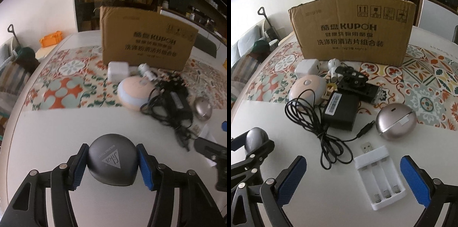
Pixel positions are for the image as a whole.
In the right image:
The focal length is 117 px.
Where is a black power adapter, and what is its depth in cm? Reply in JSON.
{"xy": [342, 111], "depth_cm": 14.9}
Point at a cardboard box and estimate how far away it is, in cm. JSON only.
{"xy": [353, 31], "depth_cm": 16.1}
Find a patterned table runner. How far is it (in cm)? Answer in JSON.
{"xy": [446, 84], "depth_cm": 20.5}
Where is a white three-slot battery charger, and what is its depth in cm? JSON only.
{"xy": [379, 180], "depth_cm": 13.3}
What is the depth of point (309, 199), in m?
0.129
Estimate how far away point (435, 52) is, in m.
0.272
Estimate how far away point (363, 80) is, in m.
0.165
